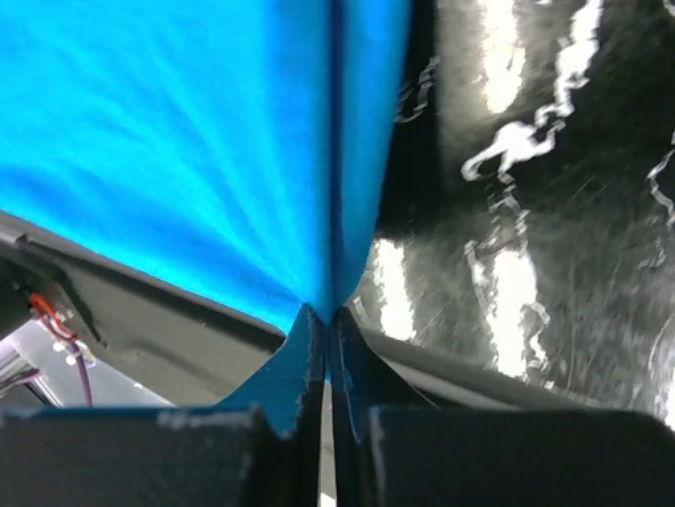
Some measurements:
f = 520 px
The depth at the cloth at (x=170, y=112) is 158 millimeters.
The spot at (x=15, y=60) lies at roughly 198 millimeters from the camera.
The 3D distance between the cloth at (x=170, y=112) and the spot at (x=646, y=378) comes to 152 millimeters.
